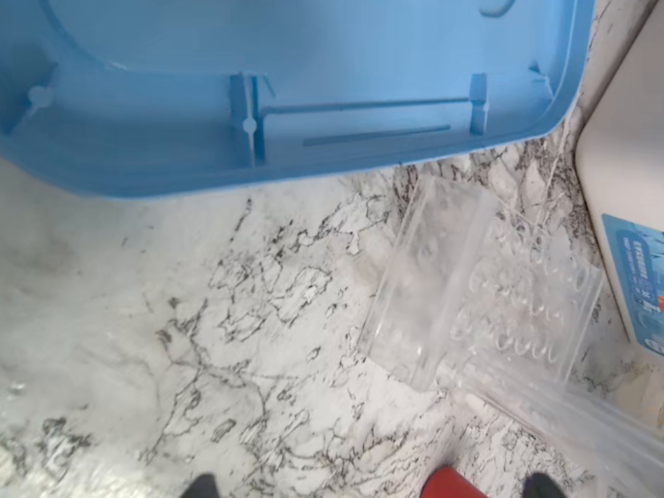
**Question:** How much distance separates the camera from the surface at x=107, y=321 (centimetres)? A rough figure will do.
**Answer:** 14 centimetres

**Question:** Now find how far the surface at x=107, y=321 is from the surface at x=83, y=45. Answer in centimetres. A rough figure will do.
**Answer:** 7 centimetres

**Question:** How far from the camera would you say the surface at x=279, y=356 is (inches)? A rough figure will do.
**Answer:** 7 inches

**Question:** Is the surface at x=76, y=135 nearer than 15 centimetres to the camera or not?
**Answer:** Yes

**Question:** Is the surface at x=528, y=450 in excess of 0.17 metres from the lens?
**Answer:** Yes

